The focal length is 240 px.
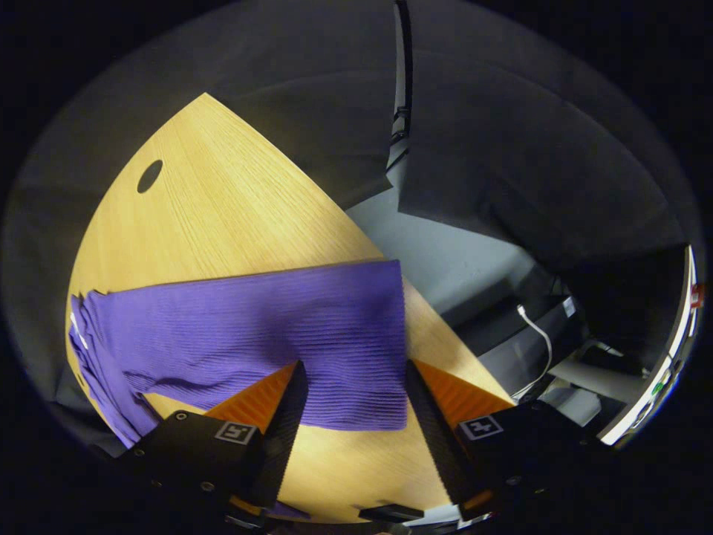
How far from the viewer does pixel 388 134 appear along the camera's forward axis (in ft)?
1.848

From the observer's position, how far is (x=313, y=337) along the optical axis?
5.63 inches

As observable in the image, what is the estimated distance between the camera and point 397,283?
0.470ft

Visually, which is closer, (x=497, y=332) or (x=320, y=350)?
(x=320, y=350)

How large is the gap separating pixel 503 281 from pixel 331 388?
0.984 m

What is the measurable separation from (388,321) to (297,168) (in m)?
0.143

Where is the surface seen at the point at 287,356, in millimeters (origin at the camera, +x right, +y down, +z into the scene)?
(-46, 67, 144)

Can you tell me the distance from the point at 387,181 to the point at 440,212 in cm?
27.1

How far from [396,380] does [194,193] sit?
24.5 centimetres

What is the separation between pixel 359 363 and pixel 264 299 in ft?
0.259

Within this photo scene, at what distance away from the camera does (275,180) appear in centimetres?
16.7

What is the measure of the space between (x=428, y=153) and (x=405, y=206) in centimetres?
39.6

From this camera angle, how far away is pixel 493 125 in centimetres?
35.9

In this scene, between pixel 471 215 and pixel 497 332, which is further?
pixel 471 215

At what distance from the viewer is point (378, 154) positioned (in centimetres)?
66.9

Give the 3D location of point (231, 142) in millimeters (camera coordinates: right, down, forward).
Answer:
(-121, -141, 181)

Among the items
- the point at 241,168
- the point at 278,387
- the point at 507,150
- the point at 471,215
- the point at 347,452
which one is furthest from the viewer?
the point at 471,215

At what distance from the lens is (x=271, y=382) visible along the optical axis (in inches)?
4.42

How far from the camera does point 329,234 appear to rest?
15.5 cm

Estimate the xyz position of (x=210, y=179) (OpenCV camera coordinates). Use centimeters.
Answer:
(-13.4, -9.4, 17.7)

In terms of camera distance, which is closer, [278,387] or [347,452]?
[278,387]

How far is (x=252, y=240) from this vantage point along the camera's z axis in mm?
162

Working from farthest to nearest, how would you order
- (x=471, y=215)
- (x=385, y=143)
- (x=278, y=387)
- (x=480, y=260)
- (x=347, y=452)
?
(x=480, y=260) > (x=471, y=215) > (x=385, y=143) > (x=347, y=452) > (x=278, y=387)
